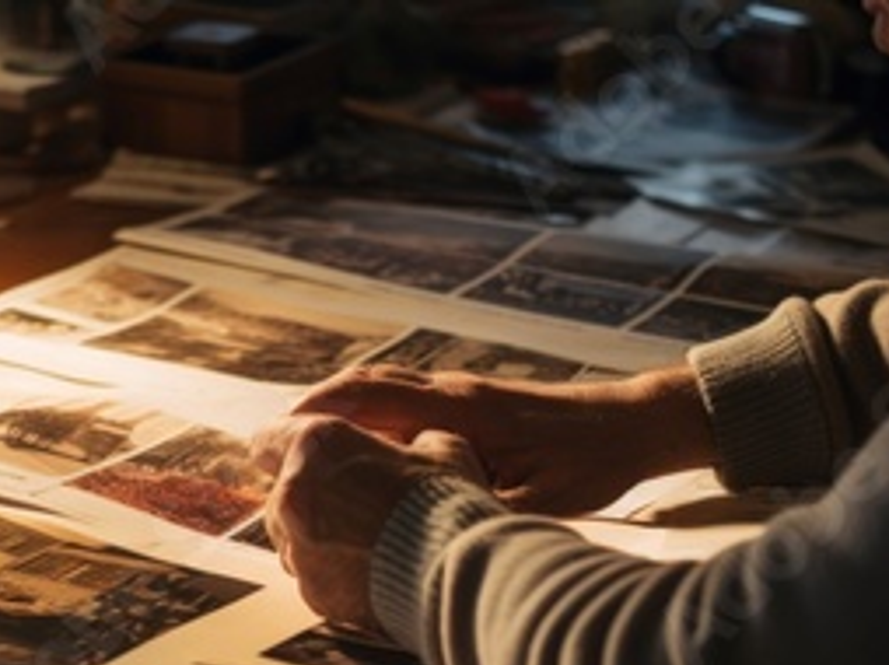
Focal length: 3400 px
Operator: i need the depth for the ribbed sweater cuff at (764,407)
Robot: 5.8 feet
Operator: Let me know the depth of pixel (586,449).
Robot: 5.7 feet
Operator: I need to know: is pixel (26,358) nearer the camera than the small wooden box at (218,99) is? True or false?
Robot: True
Operator: Distance from camera: which is greater, pixel (386,323) or pixel (162,117)?
Robot: Pixel (162,117)
Operator: Find the real distance, not the image one, between the ribbed sweater cuff at (764,407) and the sepia photograph at (369,239).
Robot: 1.6 feet
Operator: how far away is the sepia photograph at (369,239) from the camera in this shot
Robot: 7.2 feet
Operator: Using depth, how far is pixel (386,323) from the small wooden box at (218,99)?
Robot: 1.3 feet
